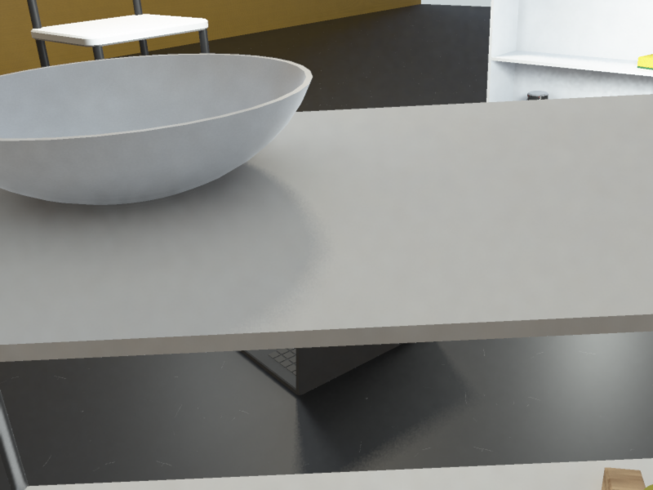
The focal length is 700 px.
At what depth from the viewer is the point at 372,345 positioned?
4.059ft

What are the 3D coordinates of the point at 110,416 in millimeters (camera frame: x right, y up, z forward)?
(-355, -281, 1143)

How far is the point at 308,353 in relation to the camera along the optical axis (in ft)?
3.722

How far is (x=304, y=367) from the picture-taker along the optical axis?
1.143m

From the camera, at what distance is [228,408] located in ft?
3.759

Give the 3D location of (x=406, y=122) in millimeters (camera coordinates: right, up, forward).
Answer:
(47, 72, 411)

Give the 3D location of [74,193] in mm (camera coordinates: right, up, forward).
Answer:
(-100, 20, 276)

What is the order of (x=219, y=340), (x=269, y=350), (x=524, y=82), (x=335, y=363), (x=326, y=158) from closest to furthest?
(x=219, y=340)
(x=326, y=158)
(x=335, y=363)
(x=269, y=350)
(x=524, y=82)

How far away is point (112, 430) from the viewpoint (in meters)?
1.109

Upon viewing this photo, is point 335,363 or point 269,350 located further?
point 269,350

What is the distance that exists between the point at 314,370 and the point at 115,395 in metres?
0.347

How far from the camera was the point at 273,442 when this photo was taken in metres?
1.065

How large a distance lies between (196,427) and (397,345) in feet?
1.301

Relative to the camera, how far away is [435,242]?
25.4cm

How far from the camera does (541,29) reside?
255.5 cm

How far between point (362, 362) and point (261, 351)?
0.615 ft

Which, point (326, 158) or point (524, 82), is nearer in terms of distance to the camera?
point (326, 158)

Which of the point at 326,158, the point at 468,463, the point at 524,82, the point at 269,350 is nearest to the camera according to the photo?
the point at 326,158

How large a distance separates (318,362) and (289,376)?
0.234 ft

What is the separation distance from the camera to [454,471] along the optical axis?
22.22 inches

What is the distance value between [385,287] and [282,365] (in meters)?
1.031

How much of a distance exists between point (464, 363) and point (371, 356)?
0.163 m

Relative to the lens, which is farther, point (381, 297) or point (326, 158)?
point (326, 158)
